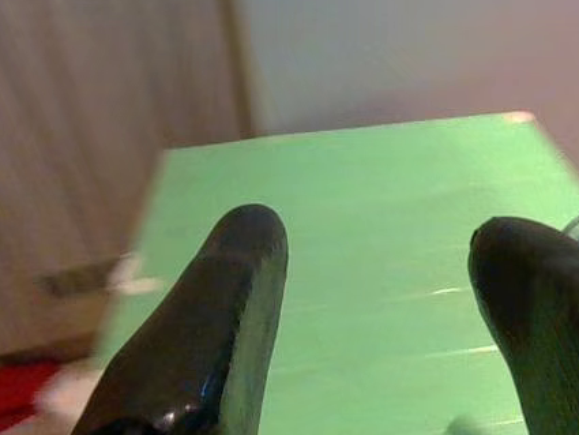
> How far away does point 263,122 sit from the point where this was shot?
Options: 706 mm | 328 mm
706 mm
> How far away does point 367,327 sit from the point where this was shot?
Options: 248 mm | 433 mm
433 mm
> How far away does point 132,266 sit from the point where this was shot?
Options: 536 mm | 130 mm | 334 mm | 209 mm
536 mm
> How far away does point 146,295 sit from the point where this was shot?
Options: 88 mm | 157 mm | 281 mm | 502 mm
502 mm
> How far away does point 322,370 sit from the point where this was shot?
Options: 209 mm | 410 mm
410 mm
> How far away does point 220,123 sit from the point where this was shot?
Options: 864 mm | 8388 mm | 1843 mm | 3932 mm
864 mm
